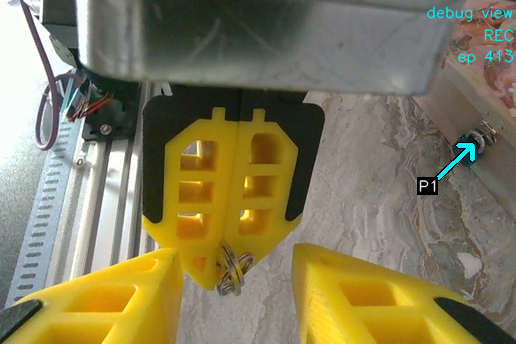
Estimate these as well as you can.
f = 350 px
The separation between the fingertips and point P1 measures 0.312 m.
